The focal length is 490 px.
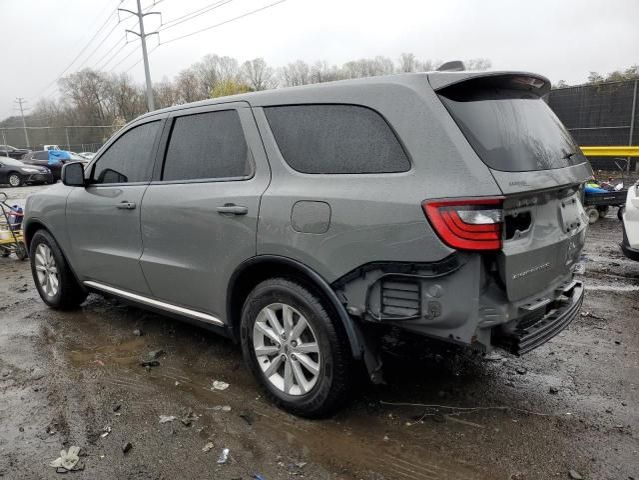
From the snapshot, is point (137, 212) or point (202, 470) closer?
point (202, 470)

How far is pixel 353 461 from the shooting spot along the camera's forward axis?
103 inches

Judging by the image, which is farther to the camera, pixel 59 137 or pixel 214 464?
pixel 59 137

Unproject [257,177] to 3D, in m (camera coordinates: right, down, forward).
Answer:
(-0.39, -0.39, 3.06)

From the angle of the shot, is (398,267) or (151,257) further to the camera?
(151,257)

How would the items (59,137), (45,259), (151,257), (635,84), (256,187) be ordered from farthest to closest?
(59,137) > (635,84) > (45,259) > (151,257) > (256,187)

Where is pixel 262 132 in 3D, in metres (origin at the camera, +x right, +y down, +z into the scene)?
(-0.36, -0.68, 3.11)

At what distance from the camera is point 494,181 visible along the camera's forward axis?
2297 millimetres

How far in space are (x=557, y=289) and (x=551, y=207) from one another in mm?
514

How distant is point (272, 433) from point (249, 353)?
1.76 feet

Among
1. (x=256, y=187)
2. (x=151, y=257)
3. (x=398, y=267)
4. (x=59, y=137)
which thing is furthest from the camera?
(x=59, y=137)

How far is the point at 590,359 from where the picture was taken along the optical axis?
3.70 meters

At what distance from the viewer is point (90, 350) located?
417 centimetres

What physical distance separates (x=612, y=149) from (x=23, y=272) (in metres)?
13.7

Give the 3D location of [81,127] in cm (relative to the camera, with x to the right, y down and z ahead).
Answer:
(-2144, -1012, 4450)

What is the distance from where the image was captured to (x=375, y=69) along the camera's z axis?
6581 cm

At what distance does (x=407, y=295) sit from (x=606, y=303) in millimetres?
3416

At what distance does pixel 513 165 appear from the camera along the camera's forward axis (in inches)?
96.8

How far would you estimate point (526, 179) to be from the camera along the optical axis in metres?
2.47

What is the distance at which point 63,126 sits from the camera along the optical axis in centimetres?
4441

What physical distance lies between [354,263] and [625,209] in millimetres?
4098

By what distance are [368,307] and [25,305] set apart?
462cm

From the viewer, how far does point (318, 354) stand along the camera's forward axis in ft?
9.43
